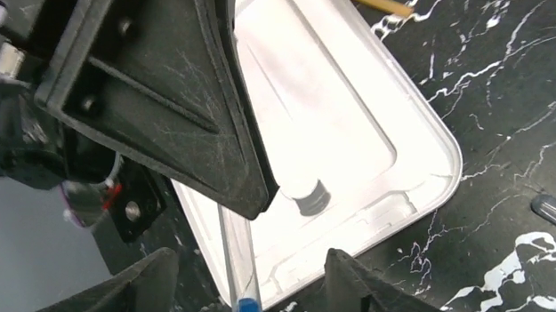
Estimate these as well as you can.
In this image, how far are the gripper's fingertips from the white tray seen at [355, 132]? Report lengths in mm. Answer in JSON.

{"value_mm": 184}

